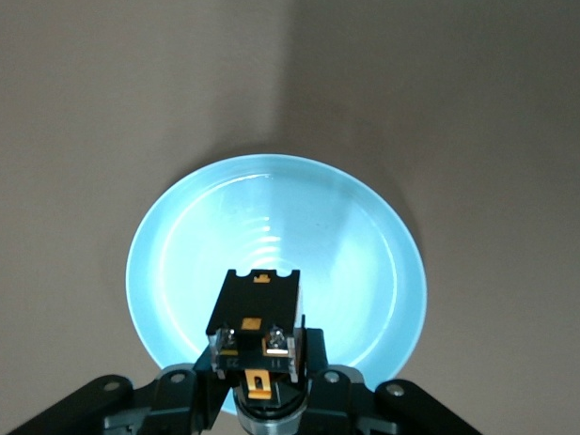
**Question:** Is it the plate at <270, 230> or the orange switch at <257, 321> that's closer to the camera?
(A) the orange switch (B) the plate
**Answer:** A

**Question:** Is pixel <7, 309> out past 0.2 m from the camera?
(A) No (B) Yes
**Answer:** B

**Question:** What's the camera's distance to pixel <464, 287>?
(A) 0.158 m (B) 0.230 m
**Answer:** B

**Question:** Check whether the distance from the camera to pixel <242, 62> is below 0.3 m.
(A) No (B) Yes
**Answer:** B

